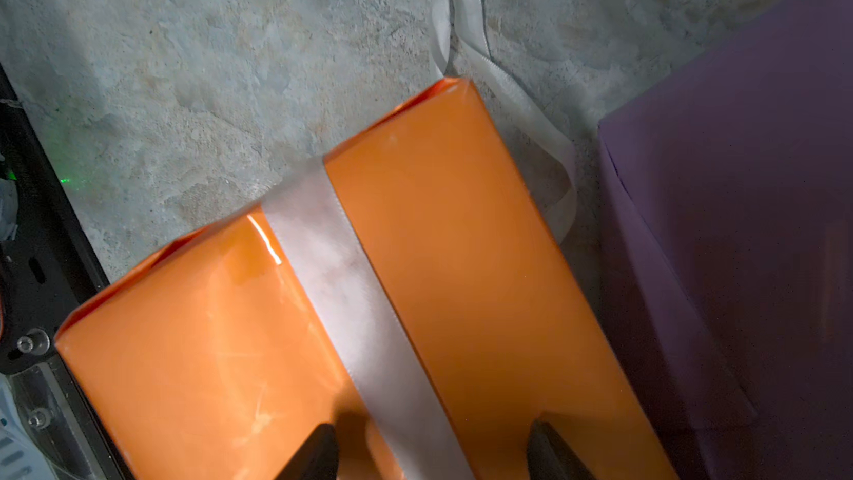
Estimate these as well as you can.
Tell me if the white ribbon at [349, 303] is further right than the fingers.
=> no
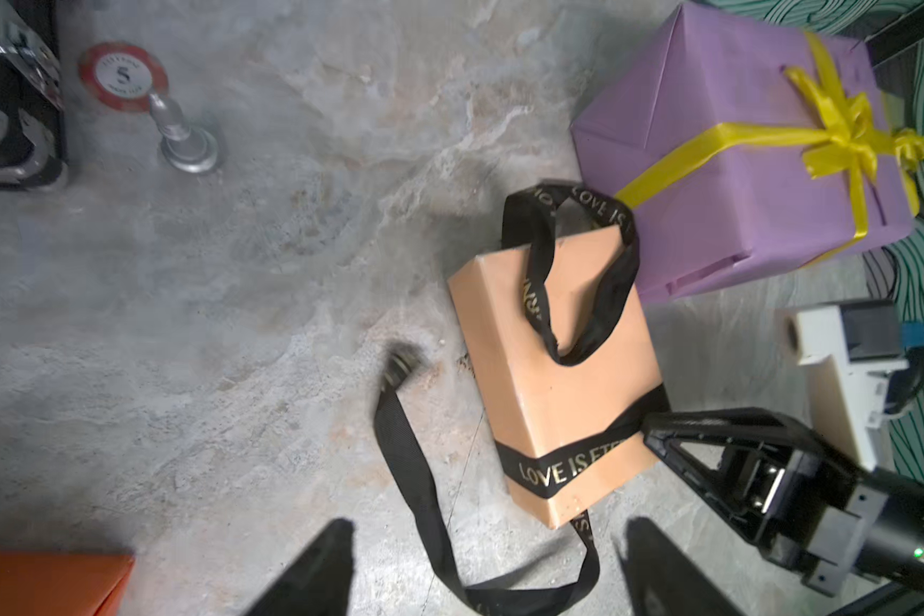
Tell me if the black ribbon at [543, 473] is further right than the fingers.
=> yes
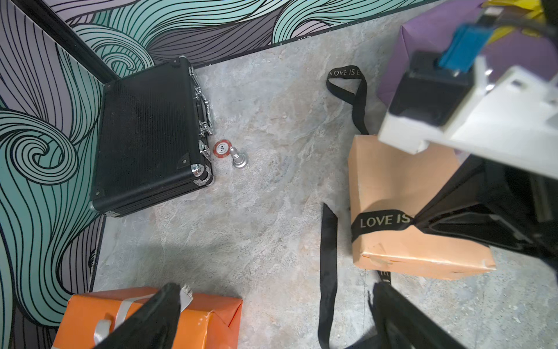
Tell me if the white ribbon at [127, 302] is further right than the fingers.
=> no
